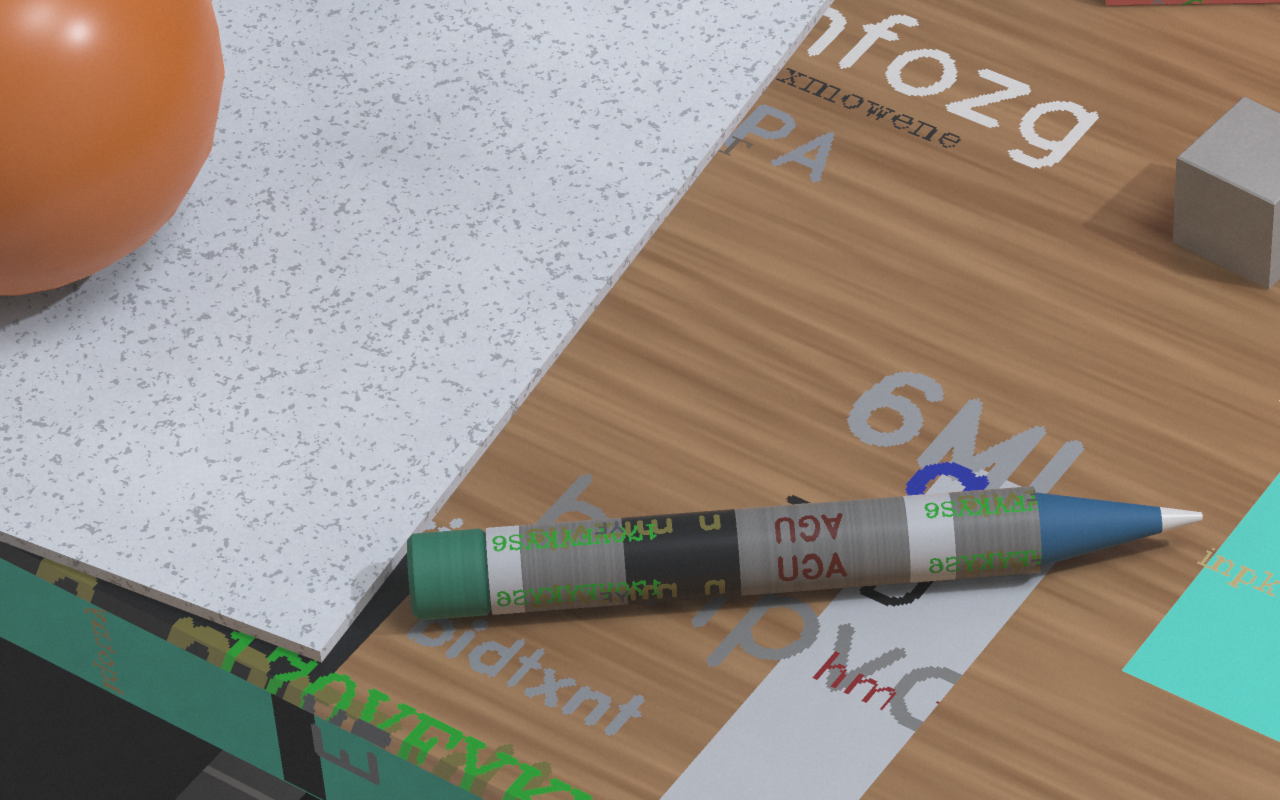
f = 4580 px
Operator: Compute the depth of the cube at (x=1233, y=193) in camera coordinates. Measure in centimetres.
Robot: 83.7
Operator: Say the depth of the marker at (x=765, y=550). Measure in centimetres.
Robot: 78.7
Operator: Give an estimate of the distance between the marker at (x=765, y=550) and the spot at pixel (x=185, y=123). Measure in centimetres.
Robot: 13.5
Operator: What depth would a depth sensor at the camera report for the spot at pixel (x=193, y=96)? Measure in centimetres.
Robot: 82.8
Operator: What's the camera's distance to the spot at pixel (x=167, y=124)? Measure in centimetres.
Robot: 82.2
